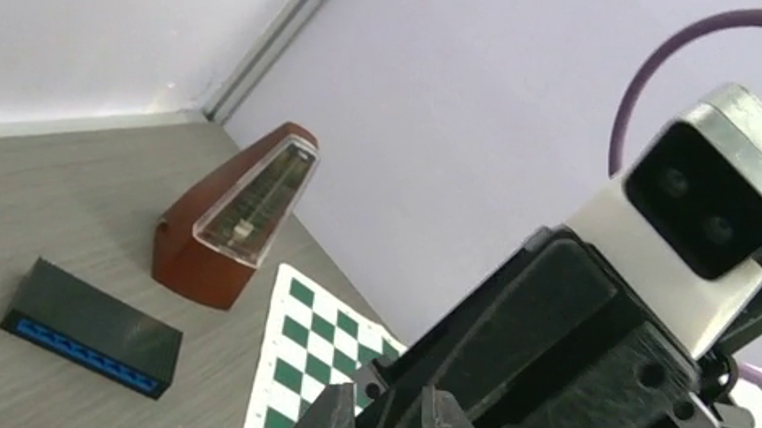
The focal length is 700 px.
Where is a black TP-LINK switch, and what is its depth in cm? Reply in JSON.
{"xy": [67, 315], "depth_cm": 56.9}
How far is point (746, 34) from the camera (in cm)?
76.9
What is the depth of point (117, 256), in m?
0.691
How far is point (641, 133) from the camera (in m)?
0.836
